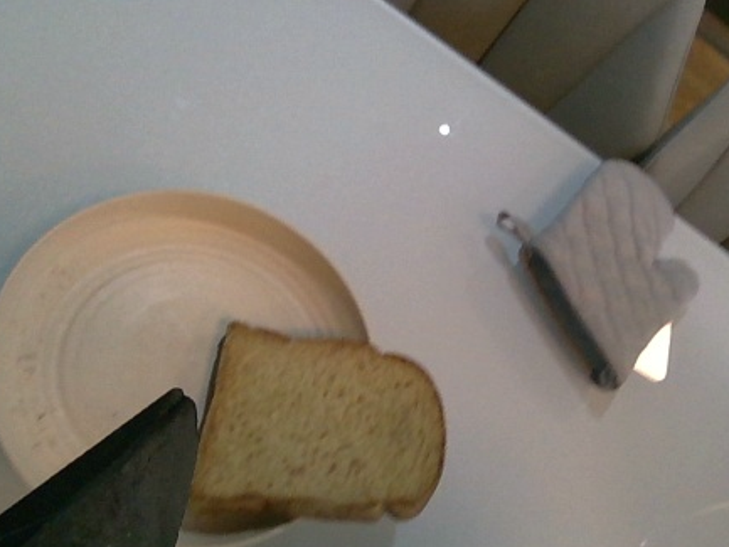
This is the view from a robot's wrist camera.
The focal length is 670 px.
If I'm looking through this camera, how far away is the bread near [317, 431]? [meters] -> The depth is 0.382 meters.
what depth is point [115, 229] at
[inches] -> 16.8 inches from the camera.
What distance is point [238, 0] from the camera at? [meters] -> The camera is 0.608 meters from point [238, 0].
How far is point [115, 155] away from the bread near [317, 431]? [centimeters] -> Best guess: 23.9 centimeters.
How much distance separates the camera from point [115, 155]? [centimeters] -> Close to 47.0 centimeters.
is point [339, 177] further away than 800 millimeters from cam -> no
